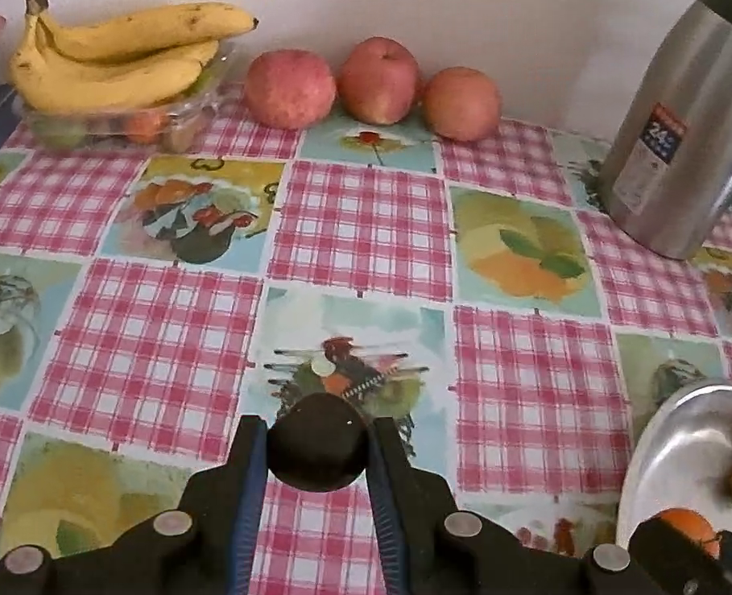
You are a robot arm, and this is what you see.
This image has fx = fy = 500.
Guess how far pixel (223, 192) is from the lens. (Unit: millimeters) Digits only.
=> 355
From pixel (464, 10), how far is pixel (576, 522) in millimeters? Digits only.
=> 424
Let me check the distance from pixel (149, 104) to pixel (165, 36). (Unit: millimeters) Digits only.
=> 65
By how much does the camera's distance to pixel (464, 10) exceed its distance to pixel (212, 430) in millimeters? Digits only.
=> 150
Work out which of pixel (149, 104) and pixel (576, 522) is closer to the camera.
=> pixel (576, 522)
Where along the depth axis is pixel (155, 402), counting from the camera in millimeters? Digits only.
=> 255
